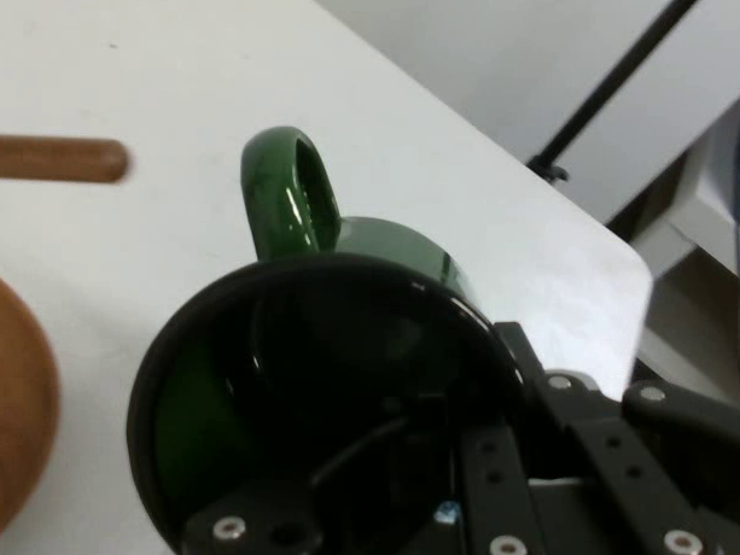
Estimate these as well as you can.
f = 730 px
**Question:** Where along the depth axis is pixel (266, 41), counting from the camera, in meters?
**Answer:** 0.513 m

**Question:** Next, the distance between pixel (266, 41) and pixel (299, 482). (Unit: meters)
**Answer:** 0.442 m

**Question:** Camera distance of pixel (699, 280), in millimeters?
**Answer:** 1429 mm

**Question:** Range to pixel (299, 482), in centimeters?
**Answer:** 12.3 cm

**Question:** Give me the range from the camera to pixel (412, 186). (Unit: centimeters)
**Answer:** 49.4 cm

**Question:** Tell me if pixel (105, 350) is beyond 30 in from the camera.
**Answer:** nope

